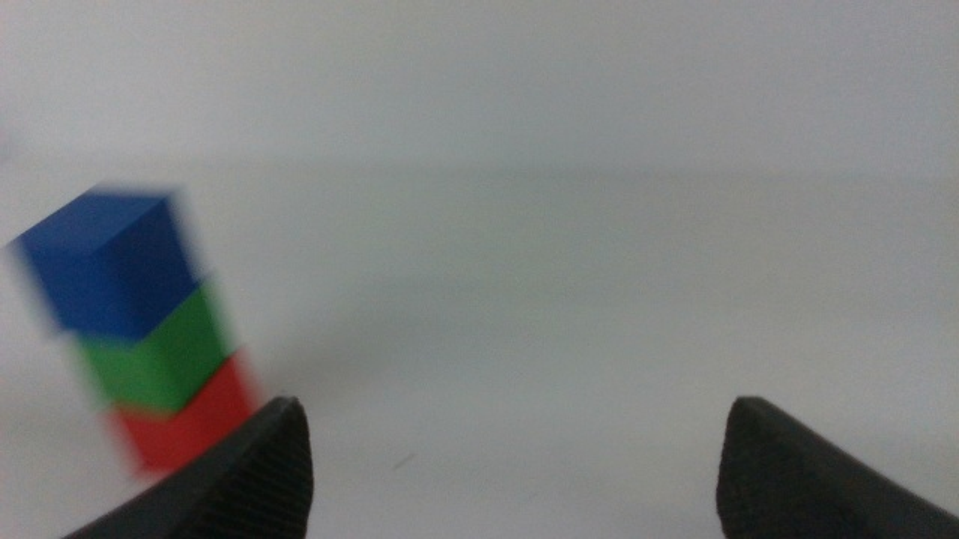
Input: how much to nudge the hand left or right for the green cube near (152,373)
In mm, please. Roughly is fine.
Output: Left: 163 mm
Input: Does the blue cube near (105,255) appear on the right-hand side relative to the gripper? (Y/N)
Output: N
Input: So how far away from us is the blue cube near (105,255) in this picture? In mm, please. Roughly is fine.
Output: About 288 mm
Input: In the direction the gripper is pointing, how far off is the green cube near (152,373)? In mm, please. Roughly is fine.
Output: About 188 mm
